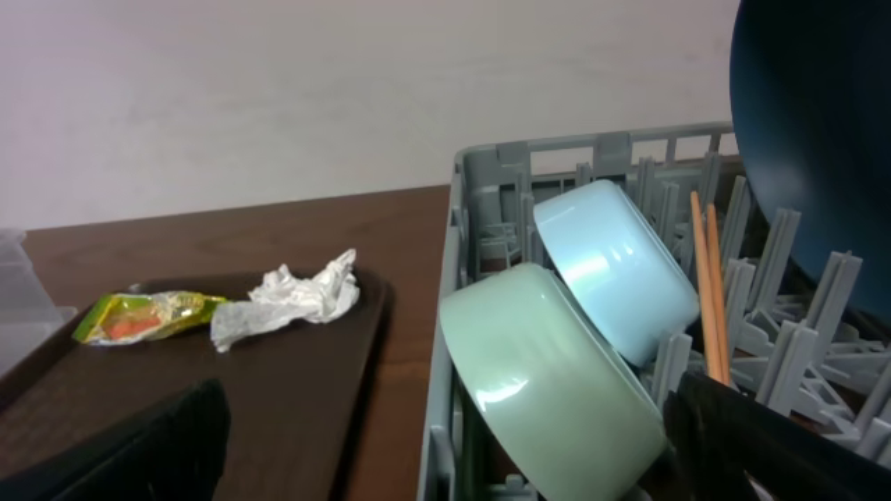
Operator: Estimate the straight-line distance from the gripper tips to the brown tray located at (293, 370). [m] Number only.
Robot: 0.279
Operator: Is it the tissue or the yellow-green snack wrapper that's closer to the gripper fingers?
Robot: tissue
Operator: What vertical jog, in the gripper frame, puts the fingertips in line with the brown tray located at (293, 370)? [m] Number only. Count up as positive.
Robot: -0.156
